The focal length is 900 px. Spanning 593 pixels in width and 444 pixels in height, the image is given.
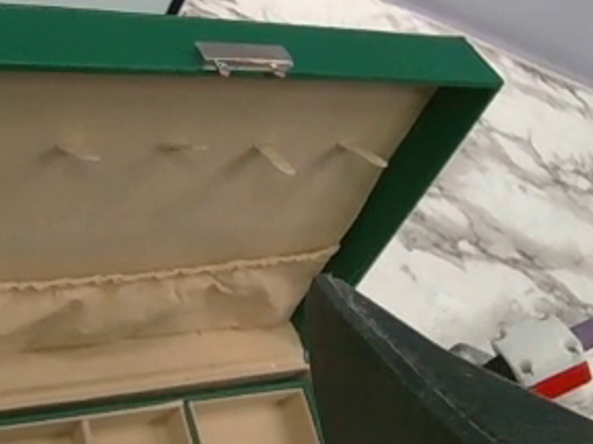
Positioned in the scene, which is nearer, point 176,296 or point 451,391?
point 451,391

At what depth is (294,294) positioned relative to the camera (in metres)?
0.423

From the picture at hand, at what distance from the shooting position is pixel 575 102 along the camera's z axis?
0.797 m

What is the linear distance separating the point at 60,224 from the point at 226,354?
0.428 feet

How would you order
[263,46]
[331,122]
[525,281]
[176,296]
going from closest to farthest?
[263,46] → [331,122] → [176,296] → [525,281]

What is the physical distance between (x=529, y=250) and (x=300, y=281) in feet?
0.973

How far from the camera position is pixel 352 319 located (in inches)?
4.95

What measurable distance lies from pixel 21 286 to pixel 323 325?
0.713 feet

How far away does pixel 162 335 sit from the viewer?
40.2 cm

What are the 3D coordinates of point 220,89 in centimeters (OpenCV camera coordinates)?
(-2.7, -4.5, 30.1)

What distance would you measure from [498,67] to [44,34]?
22.61 inches

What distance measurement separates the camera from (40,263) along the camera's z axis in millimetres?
327

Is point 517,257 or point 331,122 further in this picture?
point 517,257

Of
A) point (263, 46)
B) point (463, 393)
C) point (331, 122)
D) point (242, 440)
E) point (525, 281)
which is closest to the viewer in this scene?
point (463, 393)

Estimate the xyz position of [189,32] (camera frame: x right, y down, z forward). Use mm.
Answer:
(-34, -59, 272)

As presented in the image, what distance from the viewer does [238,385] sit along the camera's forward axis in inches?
16.57

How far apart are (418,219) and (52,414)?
327 mm

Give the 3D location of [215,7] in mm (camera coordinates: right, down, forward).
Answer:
(-58, -150, 620)

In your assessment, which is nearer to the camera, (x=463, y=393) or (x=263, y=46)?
(x=463, y=393)

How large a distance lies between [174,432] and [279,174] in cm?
12.6

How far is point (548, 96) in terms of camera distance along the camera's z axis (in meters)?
0.782

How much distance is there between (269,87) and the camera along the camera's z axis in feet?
1.025

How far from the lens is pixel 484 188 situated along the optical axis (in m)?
0.678
